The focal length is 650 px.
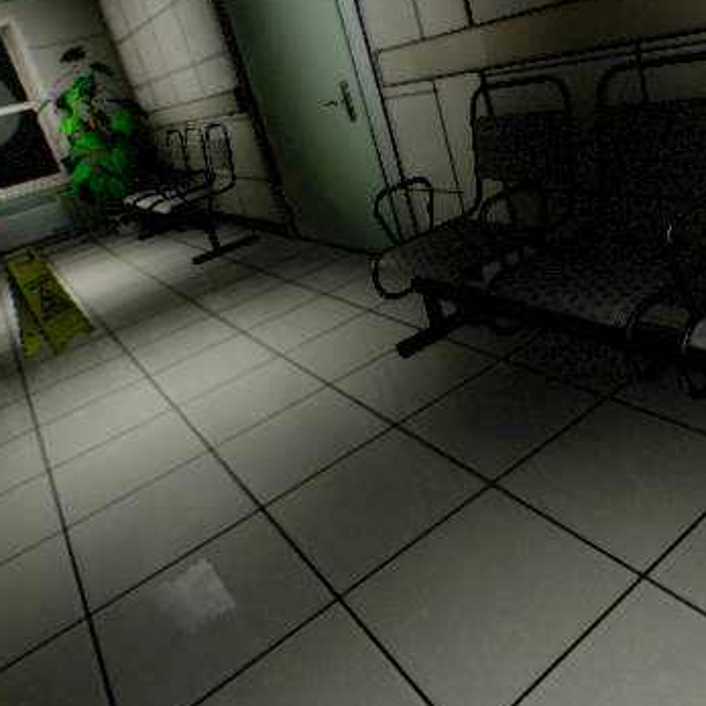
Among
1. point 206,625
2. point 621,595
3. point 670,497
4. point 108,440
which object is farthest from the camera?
point 108,440

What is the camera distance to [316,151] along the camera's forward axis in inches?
161

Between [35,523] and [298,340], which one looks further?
[298,340]

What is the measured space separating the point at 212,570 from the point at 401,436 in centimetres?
68

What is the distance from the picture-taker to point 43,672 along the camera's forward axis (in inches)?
70.7

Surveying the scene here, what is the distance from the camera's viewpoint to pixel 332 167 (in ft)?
13.1

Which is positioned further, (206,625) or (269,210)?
(269,210)

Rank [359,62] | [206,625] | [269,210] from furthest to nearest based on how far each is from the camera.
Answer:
[269,210] > [359,62] > [206,625]

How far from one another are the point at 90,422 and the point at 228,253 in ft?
8.11

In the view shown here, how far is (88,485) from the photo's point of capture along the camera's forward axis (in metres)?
2.57

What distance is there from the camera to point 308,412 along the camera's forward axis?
2.54m

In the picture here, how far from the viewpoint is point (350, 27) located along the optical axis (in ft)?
10.2

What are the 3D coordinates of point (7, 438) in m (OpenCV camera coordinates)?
(-1.51, 0.35, 3.19)

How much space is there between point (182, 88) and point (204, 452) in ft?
14.8

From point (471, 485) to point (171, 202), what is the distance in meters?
4.27

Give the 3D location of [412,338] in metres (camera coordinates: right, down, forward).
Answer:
(0.26, -0.07, 2.72)

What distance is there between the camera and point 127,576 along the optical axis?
6.63 ft

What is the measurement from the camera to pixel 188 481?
237cm

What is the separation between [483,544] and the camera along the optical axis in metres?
1.66

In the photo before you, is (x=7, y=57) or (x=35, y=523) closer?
(x=35, y=523)

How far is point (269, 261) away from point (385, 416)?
103 inches

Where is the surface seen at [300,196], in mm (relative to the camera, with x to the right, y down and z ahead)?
(-362, -1139, 4630)

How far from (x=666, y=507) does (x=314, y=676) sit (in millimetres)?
886
